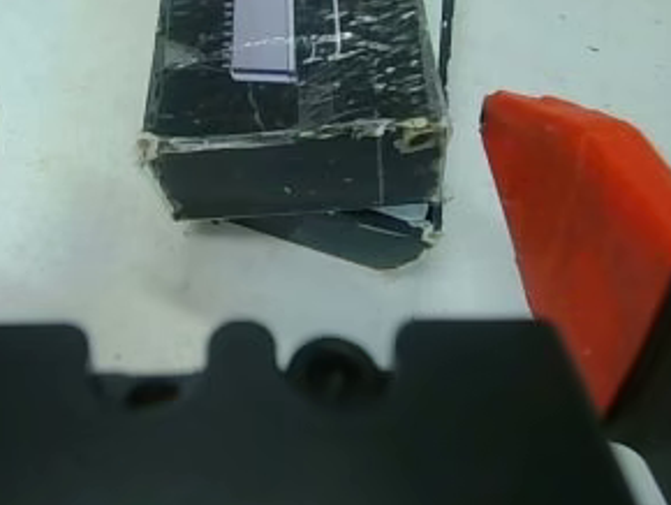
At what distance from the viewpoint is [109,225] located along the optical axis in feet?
0.511

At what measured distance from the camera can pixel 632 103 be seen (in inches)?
9.58

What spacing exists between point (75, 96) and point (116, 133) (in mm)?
15

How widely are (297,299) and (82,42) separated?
0.088m

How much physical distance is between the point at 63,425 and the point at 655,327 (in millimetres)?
64

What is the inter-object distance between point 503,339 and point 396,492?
0.68 inches

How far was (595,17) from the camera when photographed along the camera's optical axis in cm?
25.7

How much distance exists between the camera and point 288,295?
166mm

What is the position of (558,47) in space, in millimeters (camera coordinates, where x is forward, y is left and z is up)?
(243, -76, 70)

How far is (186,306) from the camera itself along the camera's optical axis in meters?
0.156

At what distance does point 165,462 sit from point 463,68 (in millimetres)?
192

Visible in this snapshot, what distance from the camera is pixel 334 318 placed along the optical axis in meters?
0.169

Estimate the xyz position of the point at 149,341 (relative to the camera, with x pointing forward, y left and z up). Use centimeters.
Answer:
(14.9, 4.0, -1.9)

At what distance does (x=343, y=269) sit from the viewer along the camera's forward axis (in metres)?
0.175

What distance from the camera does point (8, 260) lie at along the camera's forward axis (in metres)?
0.144

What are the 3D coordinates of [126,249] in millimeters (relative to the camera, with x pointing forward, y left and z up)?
(156, 48, 1)

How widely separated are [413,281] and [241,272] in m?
0.045

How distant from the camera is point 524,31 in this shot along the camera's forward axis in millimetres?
239
